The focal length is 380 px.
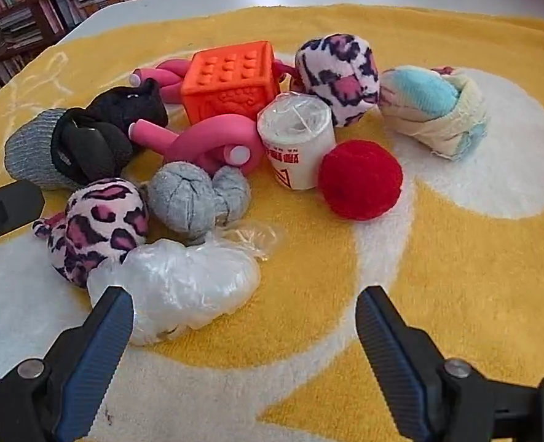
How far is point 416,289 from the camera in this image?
6.39 inches

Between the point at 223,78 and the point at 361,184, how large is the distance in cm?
10.2

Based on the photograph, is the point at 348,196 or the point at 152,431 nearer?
the point at 152,431

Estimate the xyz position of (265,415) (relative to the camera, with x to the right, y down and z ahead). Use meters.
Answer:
(-0.001, 0.078, 0.138)

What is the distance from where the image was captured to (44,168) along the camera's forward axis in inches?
8.01

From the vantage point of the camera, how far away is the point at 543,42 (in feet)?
0.900

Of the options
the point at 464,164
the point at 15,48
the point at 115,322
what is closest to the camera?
the point at 115,322

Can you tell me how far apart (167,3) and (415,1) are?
14.13 inches

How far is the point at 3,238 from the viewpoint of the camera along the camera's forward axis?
22.0 centimetres

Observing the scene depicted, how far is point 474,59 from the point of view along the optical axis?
0.892 ft

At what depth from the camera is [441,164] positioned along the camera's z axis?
0.206 meters

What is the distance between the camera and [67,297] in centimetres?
18.4

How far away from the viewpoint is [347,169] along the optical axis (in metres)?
0.171

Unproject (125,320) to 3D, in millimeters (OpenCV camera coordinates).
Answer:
(-43, 31, 105)

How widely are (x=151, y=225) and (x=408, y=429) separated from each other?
16.4 centimetres

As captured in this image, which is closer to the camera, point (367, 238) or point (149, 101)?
point (367, 238)

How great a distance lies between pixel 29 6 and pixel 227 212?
1.981 metres

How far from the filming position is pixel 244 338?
161 millimetres

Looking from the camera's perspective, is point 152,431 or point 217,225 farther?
point 217,225

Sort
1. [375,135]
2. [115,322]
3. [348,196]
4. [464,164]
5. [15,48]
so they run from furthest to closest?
1. [15,48]
2. [375,135]
3. [464,164]
4. [348,196]
5. [115,322]

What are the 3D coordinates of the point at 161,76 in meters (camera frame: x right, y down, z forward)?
(-0.087, -0.114, 0.273)

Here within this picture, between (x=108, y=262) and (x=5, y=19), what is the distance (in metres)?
2.159

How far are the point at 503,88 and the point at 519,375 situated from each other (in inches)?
8.59
